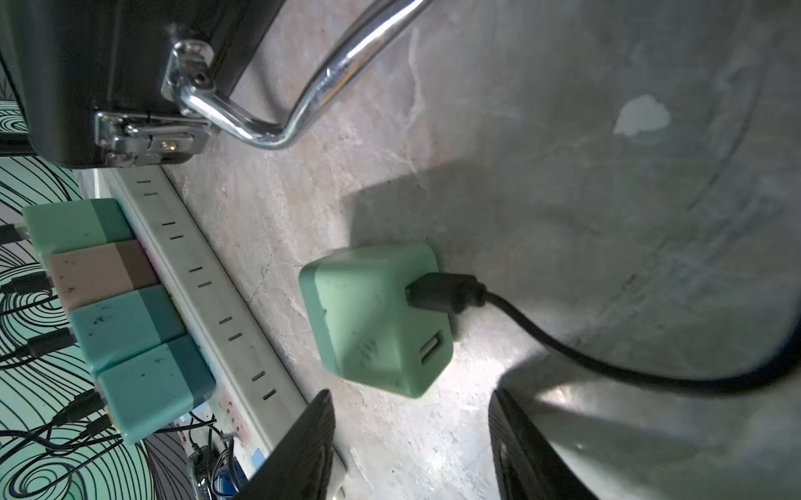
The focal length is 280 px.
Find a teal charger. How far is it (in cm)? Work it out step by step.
Position in the image: (132, 321)
Opposite edges: (112, 298), (139, 354)
Span in the image = √((139 − 112)² + (354 − 298)²) = 62 px
True span ≈ 4.1 cm
Depth = focal length × true span / span in the image = 280 × 4.1 / 62 = 18.5 cm
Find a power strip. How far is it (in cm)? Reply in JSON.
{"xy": [257, 403], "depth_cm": 16.9}
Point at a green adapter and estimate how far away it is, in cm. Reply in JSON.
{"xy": [385, 344], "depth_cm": 8.3}
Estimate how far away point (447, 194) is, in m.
0.090
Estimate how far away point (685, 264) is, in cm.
6.1
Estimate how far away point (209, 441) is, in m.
0.361
